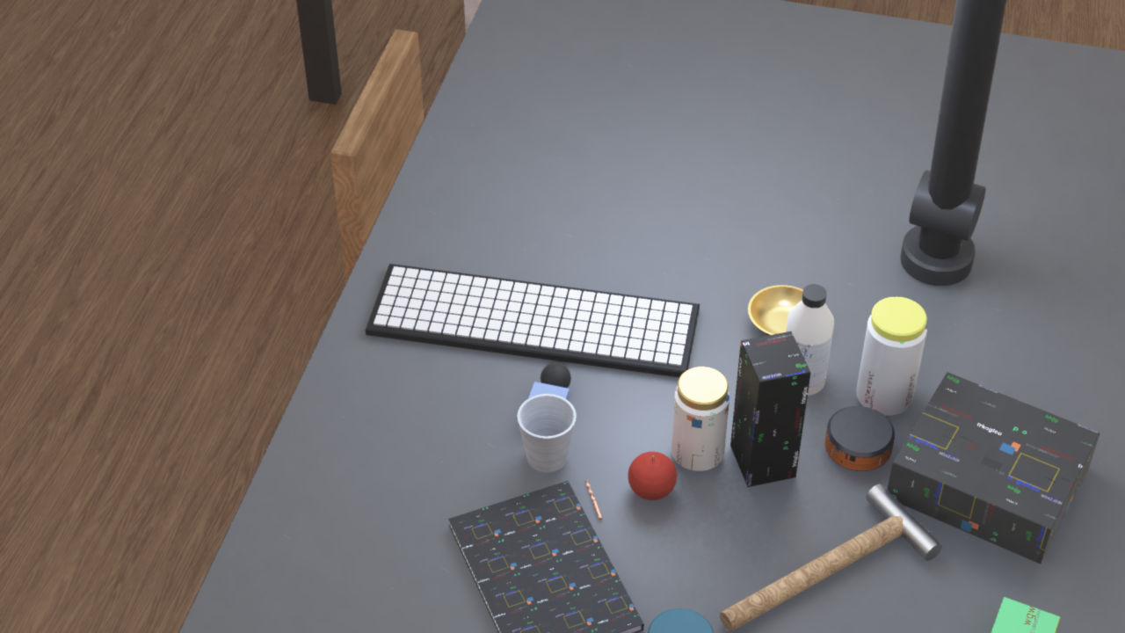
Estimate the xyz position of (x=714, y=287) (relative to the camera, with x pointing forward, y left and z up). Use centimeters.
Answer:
(251.8, -20.9, 3.9)

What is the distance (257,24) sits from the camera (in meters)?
4.25

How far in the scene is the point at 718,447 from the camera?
7.426 ft

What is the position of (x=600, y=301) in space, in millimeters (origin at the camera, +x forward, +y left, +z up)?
(2476, -52, 20)

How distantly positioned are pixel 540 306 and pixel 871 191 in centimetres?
54.1

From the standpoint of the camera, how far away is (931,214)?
8.040ft

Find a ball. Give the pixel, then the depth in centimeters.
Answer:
(555,375), 235.4 centimeters

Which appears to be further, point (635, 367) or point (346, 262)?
point (346, 262)

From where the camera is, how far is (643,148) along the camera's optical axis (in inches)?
107.31

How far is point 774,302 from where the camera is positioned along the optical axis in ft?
8.16

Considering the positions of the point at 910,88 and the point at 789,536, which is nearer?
the point at 789,536

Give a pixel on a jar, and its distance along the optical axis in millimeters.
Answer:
(891, 355), 2269 millimeters

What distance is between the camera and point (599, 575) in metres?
2.16

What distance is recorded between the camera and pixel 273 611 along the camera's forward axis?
7.029 ft

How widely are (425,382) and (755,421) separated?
1.519 feet

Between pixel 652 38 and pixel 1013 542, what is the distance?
109.2 centimetres

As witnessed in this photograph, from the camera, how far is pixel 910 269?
2522 millimetres

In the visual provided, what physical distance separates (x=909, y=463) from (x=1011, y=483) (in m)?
0.12

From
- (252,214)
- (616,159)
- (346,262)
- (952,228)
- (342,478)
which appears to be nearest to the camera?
(342,478)
